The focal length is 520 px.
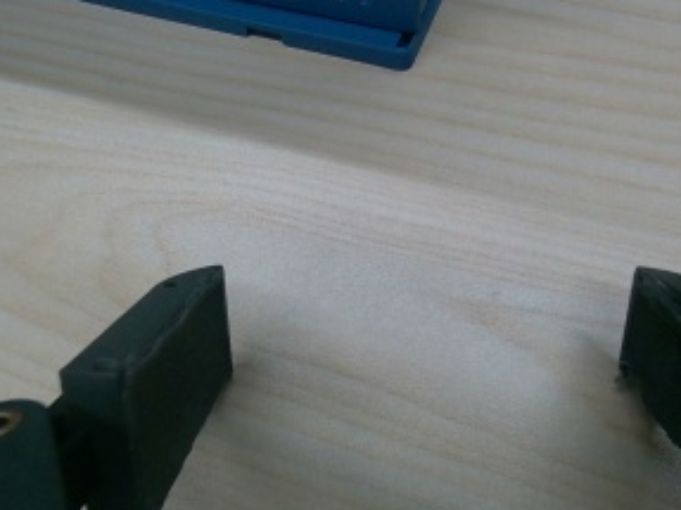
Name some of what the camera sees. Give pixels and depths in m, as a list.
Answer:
- rack (352, 24): 0.150 m

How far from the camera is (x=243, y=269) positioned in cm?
11.8

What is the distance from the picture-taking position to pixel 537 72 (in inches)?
5.66

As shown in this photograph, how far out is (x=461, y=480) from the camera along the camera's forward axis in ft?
0.303

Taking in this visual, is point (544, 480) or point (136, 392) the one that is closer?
point (136, 392)

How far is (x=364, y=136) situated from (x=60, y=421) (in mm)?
97

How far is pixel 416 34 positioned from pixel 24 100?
4.37 inches

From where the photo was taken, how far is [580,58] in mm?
146

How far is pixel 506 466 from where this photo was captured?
0.093m

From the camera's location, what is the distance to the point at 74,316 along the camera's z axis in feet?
0.377

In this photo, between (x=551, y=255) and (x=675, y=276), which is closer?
(x=675, y=276)

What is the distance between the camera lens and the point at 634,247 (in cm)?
11.3

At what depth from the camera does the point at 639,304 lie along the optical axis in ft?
0.258

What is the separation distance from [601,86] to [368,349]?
10.0 centimetres

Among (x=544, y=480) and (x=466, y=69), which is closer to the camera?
(x=544, y=480)

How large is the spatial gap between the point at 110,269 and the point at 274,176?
4.3 centimetres

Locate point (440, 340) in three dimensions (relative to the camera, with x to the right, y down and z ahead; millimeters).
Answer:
(21, 18, 106)

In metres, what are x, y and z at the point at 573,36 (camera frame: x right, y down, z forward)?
(0.070, -0.066, 0.150)
